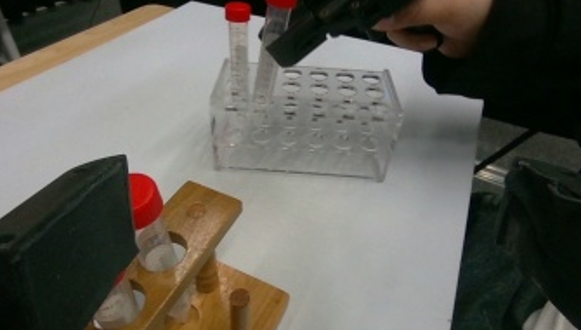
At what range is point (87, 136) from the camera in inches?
14.49

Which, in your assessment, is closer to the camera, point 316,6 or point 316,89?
point 316,6

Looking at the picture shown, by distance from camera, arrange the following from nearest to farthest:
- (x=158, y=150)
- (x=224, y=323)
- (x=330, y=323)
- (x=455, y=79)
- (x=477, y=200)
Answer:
(x=224, y=323) < (x=330, y=323) < (x=455, y=79) < (x=158, y=150) < (x=477, y=200)

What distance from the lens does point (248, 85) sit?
0.33 m

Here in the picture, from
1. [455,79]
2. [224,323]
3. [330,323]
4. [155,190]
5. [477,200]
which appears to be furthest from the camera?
[477,200]

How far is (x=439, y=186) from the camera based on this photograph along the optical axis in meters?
0.35

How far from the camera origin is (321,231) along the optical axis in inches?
11.75

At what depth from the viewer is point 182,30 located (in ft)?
1.89

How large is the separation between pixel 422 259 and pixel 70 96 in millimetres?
405

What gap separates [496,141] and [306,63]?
3.894ft

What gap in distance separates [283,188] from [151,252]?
184 millimetres

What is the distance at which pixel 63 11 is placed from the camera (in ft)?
7.12

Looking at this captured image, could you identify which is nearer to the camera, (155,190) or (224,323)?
(155,190)

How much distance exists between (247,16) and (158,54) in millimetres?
249

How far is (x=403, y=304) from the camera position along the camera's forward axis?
0.26m

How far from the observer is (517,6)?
273 millimetres

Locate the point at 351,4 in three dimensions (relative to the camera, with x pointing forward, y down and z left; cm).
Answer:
(24.4, -10.5, -3.9)

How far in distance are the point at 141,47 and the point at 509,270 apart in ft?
1.68

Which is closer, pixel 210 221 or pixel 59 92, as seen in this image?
pixel 210 221

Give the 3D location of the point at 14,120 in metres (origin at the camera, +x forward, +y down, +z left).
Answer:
(0.380, -0.046, 0.288)

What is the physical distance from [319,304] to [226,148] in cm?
15.3

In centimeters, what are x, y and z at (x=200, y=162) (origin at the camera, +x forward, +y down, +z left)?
(35.0, -0.3, 8.5)

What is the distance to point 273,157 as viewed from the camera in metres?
0.34
